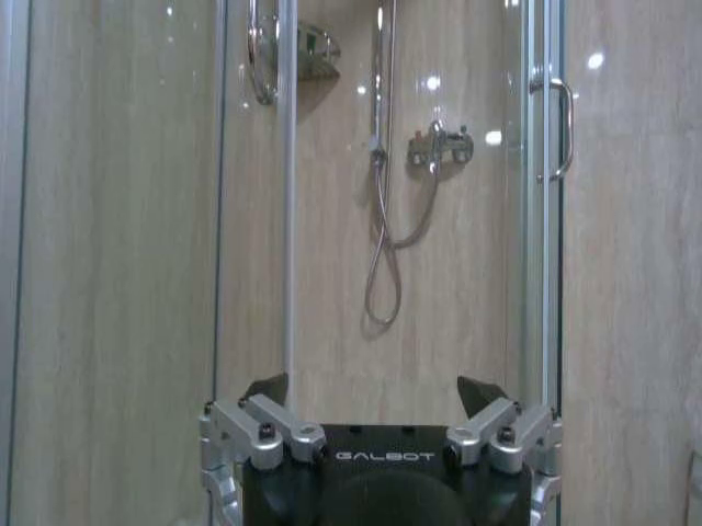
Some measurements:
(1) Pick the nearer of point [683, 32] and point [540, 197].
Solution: point [540, 197]
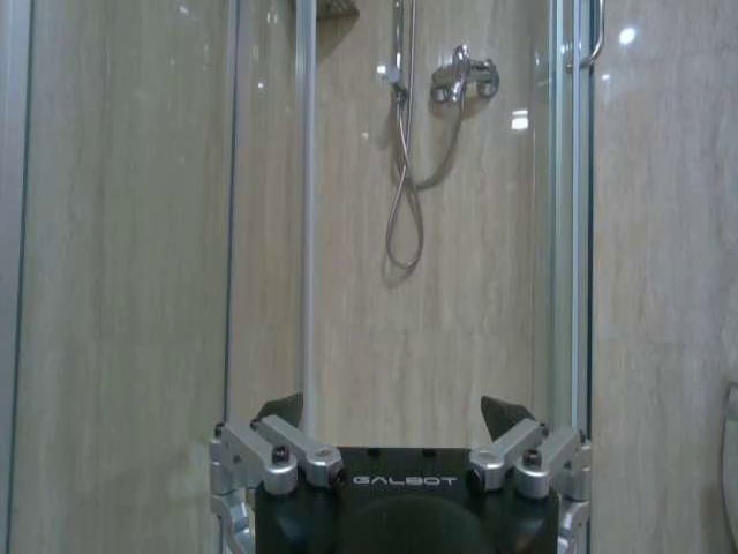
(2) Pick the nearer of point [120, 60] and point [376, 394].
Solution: point [120, 60]
